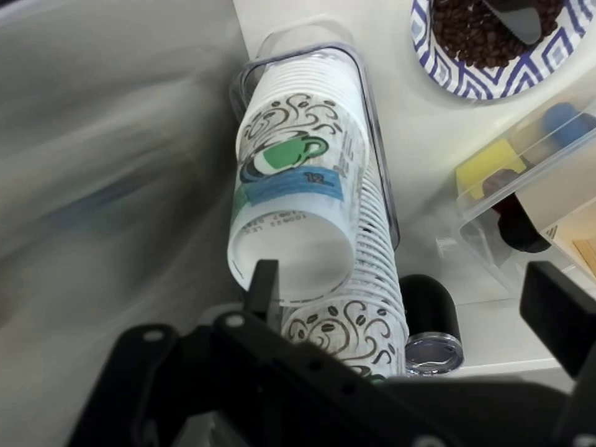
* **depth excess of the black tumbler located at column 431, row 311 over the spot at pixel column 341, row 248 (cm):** 33.9
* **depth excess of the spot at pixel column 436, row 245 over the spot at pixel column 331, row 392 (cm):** 49.4
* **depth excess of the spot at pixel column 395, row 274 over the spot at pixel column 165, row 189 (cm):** 7.0
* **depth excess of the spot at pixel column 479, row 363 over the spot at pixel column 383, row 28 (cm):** 18.4
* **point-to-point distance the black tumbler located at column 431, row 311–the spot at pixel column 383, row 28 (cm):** 32.5
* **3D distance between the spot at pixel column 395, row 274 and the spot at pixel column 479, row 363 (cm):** 34.8
